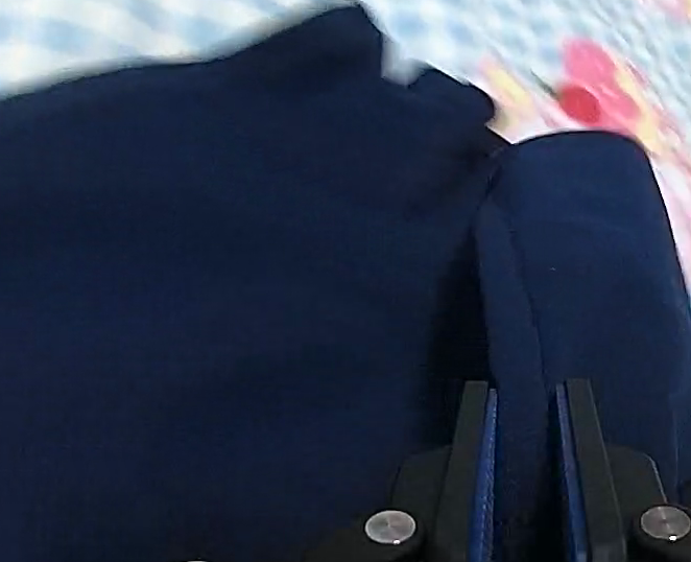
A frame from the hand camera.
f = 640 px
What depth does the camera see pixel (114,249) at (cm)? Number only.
17.2
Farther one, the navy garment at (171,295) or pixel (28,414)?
navy garment at (171,295)
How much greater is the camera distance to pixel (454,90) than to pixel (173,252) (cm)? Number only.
8.2
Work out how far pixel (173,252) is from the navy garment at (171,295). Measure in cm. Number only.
1.3
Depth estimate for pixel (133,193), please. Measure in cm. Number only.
18.0
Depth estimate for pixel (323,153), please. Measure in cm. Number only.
21.5
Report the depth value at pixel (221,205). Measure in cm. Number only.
19.2
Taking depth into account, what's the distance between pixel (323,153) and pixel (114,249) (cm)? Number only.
8.0
